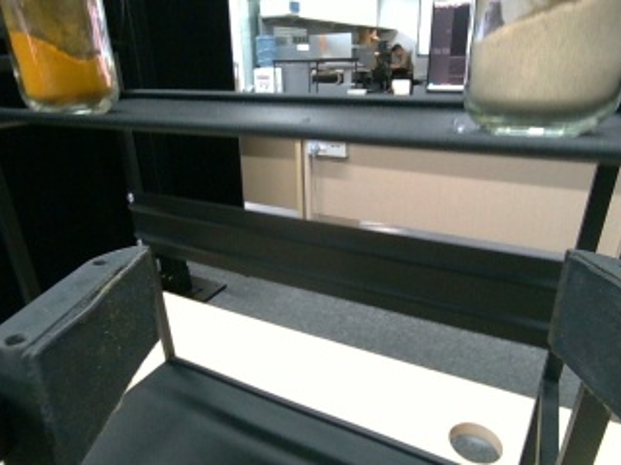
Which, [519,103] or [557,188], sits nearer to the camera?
[519,103]

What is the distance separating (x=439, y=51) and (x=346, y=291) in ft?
5.196

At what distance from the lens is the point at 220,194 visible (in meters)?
1.409

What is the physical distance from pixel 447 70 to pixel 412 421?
1.532m

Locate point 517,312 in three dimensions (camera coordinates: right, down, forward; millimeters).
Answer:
(120, 47, 244)

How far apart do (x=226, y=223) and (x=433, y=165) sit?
4.067 ft

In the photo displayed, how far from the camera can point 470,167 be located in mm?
1386

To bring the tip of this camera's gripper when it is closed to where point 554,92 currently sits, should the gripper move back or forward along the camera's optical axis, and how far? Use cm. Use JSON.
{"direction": "forward", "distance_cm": 3.0}

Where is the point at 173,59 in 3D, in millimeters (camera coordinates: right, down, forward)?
(-406, -517, 1252)

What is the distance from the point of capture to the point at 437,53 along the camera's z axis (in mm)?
1626

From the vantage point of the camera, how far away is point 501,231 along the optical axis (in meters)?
1.416

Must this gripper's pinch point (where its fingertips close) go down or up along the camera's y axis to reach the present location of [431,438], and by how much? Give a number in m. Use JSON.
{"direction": "down", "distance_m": 0.185}

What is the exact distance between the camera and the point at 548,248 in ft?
4.475

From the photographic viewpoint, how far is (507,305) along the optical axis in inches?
9.65

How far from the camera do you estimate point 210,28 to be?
1.168m

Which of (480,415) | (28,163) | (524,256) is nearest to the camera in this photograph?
(524,256)

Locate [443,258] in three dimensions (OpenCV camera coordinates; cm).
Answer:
(8.0, 1.6, 25.3)

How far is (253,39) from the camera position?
17.251 feet

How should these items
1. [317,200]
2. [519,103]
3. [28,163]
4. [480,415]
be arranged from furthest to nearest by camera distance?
1. [317,200]
2. [28,163]
3. [480,415]
4. [519,103]

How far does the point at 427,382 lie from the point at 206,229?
0.949 feet

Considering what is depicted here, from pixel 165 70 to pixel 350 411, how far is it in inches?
46.67

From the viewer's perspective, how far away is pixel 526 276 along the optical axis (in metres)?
0.233

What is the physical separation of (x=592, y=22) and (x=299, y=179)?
1.624m

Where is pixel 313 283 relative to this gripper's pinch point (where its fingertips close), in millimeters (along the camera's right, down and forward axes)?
(-7, 32, 202)

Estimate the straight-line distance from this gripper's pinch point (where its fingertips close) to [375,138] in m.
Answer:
0.056

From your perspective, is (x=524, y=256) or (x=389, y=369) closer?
(x=524, y=256)

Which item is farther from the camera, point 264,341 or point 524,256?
point 264,341
